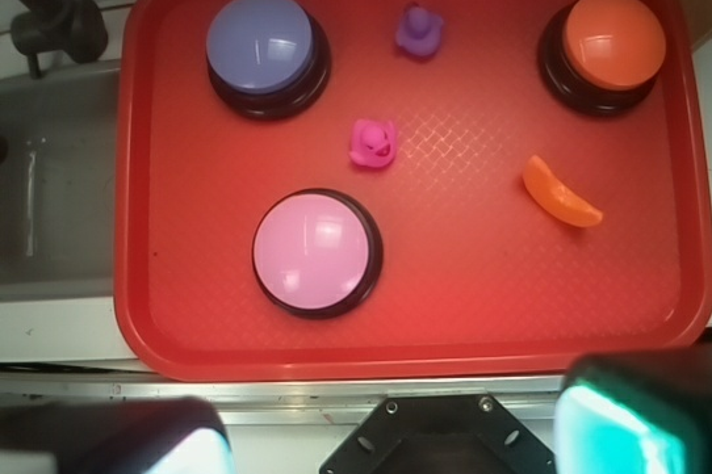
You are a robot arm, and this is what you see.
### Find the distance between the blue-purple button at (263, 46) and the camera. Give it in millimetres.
278 millimetres from the camera.

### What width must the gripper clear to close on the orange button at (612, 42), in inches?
My estimate is 2.9 inches.

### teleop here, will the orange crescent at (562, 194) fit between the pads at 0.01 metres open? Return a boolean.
False

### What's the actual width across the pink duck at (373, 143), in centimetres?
Probably around 3.1 centimetres.

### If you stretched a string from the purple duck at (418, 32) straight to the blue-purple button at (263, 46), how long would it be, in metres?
The distance is about 0.107 metres.

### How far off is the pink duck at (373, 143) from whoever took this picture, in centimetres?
Looks like 28.6 centimetres.

